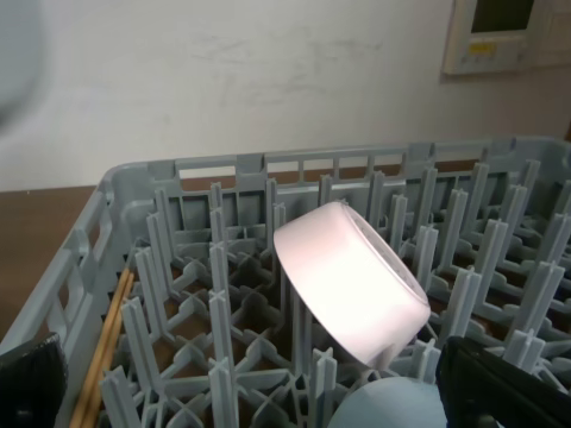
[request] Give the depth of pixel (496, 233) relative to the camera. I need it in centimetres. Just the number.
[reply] 31.9
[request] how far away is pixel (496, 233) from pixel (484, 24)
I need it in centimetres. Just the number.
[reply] 40.2
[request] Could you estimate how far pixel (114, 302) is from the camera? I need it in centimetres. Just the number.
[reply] 32.1
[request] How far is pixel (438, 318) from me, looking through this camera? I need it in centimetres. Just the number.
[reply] 32.4
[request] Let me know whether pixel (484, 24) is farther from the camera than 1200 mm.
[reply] no
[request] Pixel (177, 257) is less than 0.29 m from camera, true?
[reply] no
